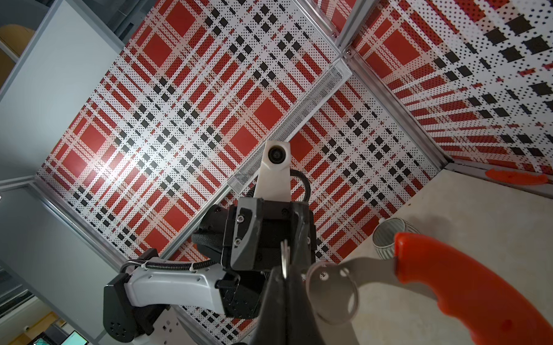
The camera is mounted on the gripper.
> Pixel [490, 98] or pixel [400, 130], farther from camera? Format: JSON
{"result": "pixel [400, 130]"}
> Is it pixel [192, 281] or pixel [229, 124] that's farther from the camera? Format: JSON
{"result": "pixel [229, 124]"}
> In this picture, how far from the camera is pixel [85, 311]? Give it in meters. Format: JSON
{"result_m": 0.883}
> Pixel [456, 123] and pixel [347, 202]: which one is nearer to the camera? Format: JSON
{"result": "pixel [456, 123]"}
